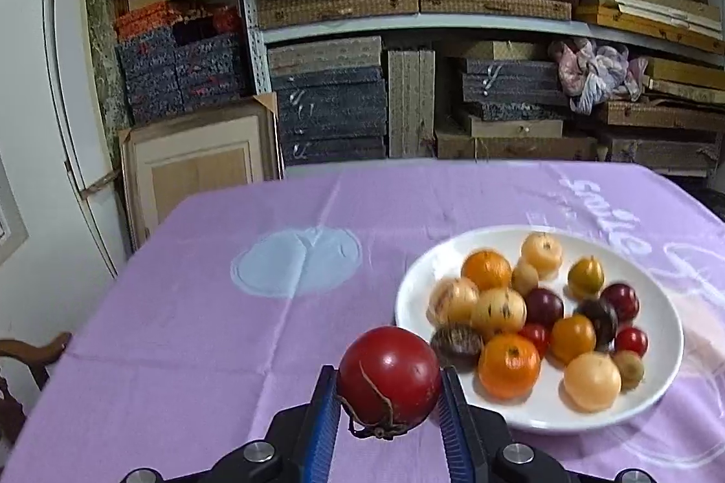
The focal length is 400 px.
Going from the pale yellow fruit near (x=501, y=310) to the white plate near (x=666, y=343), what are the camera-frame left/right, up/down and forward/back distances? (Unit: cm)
15.1 centimetres to the right, then 3.1 centimetres down, then 1.8 centimetres back
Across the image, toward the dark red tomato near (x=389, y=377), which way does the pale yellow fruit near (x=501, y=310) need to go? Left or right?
left
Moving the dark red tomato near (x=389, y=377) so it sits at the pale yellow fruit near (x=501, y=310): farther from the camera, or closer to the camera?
farther
